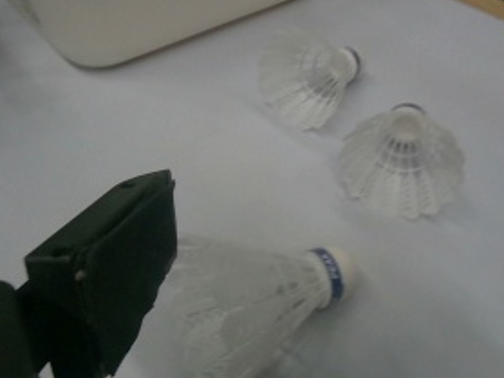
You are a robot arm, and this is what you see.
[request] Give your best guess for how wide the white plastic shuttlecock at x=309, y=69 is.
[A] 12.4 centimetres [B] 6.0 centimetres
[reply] B
